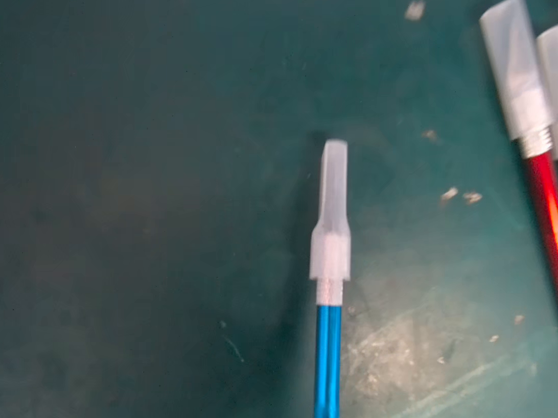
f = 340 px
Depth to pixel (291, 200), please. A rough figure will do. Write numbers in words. One hundred sixteen millimetres.
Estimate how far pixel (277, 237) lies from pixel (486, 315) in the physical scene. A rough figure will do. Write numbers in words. Eighty-two millimetres.
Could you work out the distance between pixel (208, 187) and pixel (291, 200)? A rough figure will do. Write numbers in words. Twenty-seven millimetres.
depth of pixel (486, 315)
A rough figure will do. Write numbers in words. One hundred sixteen millimetres.
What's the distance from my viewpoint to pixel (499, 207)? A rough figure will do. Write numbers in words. One hundred sixteen millimetres.
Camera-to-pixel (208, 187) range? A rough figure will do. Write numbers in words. One hundred seventeen millimetres.
